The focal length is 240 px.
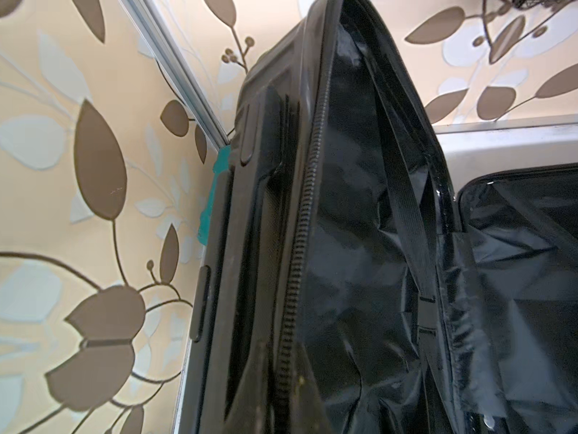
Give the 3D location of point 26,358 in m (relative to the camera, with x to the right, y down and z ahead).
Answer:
(-0.269, 0.135, 0.234)

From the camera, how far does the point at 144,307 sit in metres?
0.395

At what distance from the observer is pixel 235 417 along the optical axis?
0.194ft

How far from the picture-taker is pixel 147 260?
40.3 centimetres

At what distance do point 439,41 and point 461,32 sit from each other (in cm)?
3.3

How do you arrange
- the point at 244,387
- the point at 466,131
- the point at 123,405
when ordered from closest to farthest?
the point at 244,387 < the point at 123,405 < the point at 466,131

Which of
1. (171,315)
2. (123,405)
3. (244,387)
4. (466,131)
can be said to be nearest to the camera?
(244,387)

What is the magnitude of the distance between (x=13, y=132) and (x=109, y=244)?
156 mm

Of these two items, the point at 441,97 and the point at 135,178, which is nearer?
the point at 135,178

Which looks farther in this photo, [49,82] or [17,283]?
[49,82]

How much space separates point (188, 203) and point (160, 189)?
0.307ft

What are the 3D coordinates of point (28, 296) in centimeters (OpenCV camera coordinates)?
(-26.8, 7.6, 23.5)

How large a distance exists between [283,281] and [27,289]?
0.308 m

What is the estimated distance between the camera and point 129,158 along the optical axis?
0.368 metres

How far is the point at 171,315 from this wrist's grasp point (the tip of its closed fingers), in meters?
0.451

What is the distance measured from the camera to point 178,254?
1.606ft

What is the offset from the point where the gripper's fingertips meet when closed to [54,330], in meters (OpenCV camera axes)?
(-0.260, 0.070, 0.164)

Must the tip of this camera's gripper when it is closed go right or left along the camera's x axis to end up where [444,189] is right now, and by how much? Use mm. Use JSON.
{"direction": "right", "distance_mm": 165}

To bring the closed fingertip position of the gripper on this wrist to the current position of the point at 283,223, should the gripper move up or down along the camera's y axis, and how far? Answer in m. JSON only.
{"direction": "up", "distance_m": 0.047}

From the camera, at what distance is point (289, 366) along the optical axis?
77 mm

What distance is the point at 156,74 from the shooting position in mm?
428

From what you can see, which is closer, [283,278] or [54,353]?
[283,278]

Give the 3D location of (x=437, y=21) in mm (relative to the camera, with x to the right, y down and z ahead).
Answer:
(242, -300, 406)

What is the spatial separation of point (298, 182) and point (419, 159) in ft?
0.672

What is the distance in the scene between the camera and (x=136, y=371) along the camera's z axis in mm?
379

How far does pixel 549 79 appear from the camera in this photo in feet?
1.598

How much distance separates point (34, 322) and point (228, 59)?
46.9 cm
